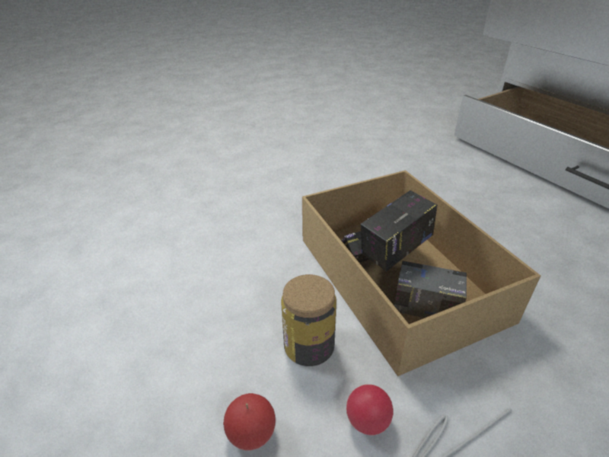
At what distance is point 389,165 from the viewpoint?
3.985 feet

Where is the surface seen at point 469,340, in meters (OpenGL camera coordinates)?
(0.279, -0.189, -0.705)

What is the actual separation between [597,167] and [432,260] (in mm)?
490

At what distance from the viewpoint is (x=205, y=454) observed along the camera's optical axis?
1.900ft

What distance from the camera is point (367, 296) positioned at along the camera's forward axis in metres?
0.699

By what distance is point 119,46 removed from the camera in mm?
2294

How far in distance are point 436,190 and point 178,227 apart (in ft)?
2.193

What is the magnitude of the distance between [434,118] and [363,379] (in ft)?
3.581

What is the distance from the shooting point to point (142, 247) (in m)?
0.935

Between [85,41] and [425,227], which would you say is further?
[85,41]

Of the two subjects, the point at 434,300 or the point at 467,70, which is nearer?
the point at 434,300

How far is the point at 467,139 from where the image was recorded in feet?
4.234

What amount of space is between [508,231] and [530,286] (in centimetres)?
30.9

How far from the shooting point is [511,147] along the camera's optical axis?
46.09 inches

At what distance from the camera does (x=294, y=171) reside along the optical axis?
1193mm

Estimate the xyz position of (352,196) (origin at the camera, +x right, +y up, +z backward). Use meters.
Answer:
(0.108, 0.070, -0.927)

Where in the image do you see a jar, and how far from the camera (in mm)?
[309, 319], 615 mm
